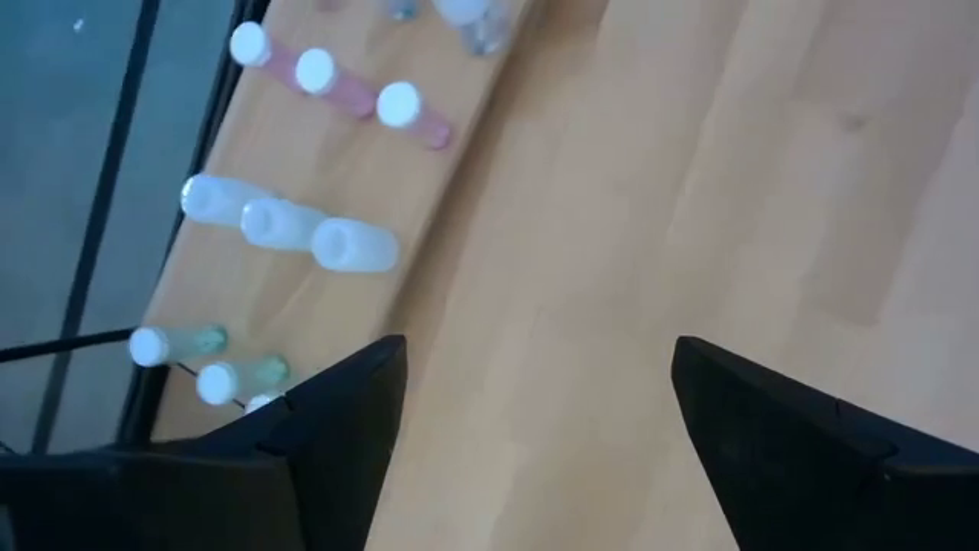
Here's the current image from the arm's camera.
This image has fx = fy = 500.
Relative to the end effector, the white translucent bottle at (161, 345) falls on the left.
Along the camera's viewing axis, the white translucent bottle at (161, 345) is thirty-three centimetres out.
